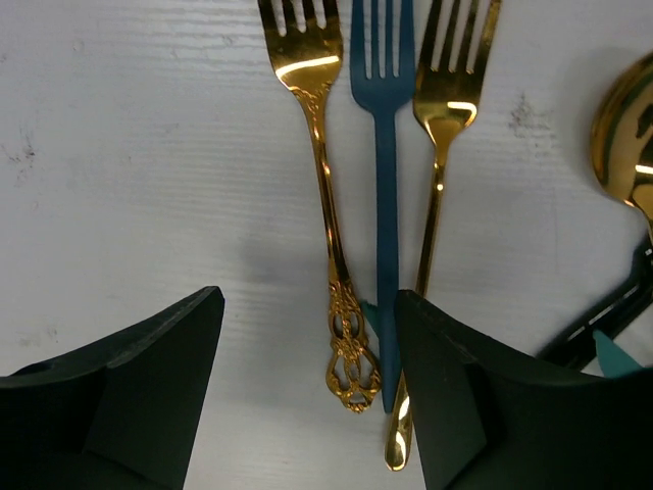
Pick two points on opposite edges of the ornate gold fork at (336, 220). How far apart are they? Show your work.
Physical size ~ 15.5 cm
Edges: (302, 32), (369, 404)
Size in the image = sqrt((369 - 302)**2 + (404 - 32)**2) = 378 px
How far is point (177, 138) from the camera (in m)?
0.152
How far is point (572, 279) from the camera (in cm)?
16.0
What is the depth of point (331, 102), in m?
0.144
